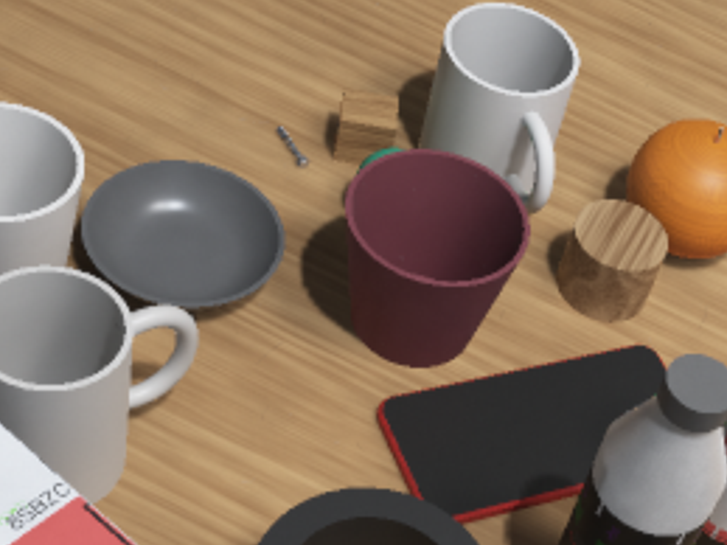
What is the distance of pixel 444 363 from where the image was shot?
86.0cm

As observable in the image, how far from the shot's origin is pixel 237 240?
2.914ft

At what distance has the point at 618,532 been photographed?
69.0cm

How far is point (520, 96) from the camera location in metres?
0.88

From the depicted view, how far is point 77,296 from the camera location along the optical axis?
0.75m

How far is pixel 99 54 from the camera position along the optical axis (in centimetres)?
97.3
